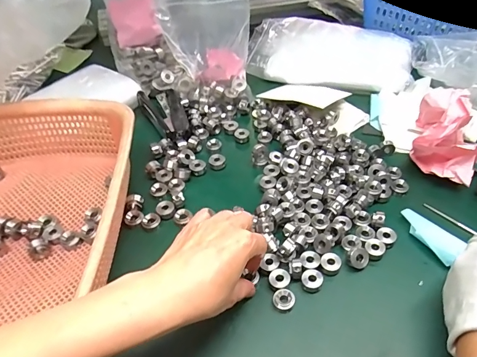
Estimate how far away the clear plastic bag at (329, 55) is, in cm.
58.1
